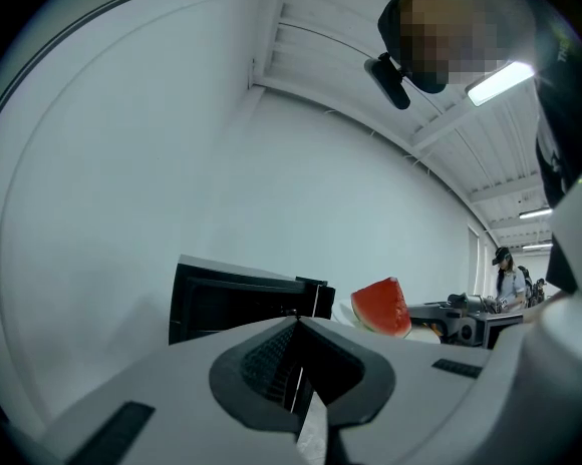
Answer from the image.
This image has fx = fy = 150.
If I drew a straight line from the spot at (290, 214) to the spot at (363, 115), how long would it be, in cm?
I get 141.9 cm.
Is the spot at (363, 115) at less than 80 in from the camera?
yep
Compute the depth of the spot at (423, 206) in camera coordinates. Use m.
1.550 m or so.
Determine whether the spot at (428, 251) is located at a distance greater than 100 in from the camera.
nope
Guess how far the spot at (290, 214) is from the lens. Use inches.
Around 45.2 in.
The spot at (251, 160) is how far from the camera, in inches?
Maybe 45.0 in.
